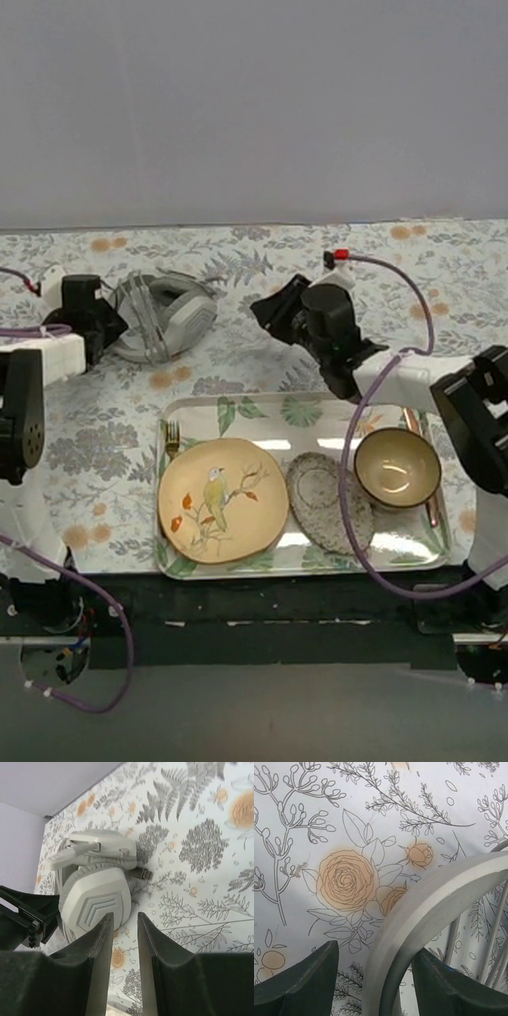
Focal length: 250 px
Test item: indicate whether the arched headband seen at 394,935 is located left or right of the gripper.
Right

